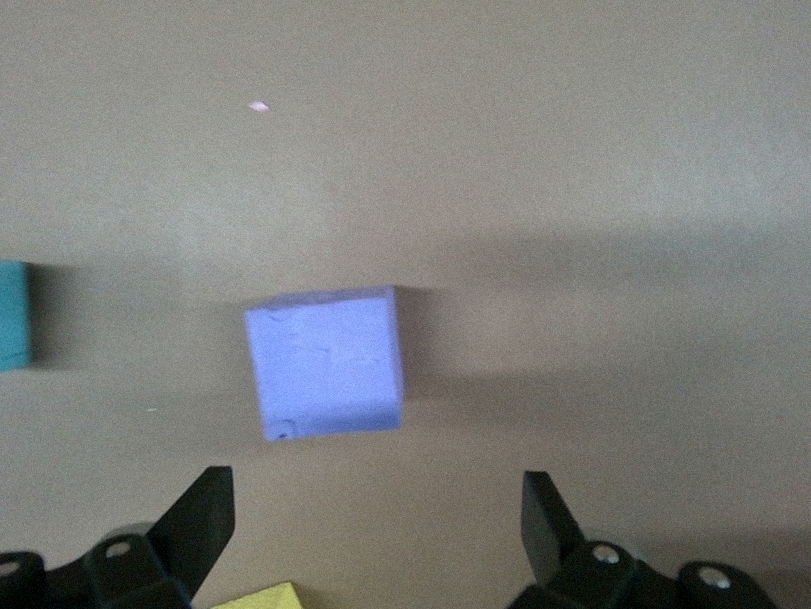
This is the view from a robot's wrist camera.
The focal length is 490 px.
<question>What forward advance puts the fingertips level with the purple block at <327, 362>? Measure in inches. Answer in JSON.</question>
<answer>{"value_in": 2.1}</answer>
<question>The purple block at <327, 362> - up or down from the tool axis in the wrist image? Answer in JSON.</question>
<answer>{"value": "up"}</answer>
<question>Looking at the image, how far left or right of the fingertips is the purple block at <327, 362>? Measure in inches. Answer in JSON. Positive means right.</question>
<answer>{"right_in": -1.0}</answer>
